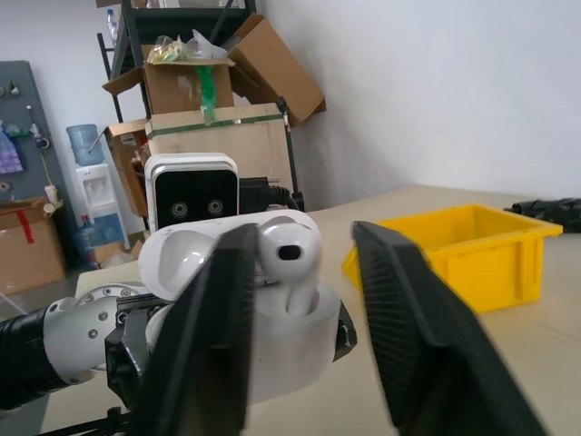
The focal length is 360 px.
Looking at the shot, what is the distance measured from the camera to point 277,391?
105 mm

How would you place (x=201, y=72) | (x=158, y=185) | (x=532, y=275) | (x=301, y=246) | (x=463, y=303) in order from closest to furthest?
(x=463, y=303)
(x=301, y=246)
(x=158, y=185)
(x=532, y=275)
(x=201, y=72)

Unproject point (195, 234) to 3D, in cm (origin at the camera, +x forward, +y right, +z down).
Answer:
(12.4, -3.1, 0.6)

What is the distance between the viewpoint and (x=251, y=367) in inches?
2.75

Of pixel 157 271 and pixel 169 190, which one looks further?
pixel 169 190

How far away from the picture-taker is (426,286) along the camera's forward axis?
0.067 meters

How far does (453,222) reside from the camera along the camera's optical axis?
465 mm

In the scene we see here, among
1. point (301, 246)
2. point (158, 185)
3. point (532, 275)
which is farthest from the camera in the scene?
point (532, 275)

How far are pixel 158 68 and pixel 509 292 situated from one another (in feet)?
3.132

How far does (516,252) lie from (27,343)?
0.413 m

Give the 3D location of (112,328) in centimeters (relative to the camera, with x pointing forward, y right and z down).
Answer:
(22.3, -10.9, 7.0)

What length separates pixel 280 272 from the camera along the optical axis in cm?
9.8

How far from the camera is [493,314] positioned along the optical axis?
365 mm

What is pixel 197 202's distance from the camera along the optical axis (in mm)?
183

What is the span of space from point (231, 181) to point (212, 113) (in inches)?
34.38

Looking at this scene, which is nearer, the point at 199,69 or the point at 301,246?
the point at 301,246

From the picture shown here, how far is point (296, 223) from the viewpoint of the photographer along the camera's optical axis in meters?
0.103

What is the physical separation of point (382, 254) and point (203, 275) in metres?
0.038

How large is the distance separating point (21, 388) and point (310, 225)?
0.754 feet

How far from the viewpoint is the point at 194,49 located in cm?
100.6

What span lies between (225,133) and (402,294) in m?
1.007

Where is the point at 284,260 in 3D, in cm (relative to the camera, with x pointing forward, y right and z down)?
(9.8, 0.0, 1.2)

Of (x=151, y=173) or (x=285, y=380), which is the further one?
(x=151, y=173)
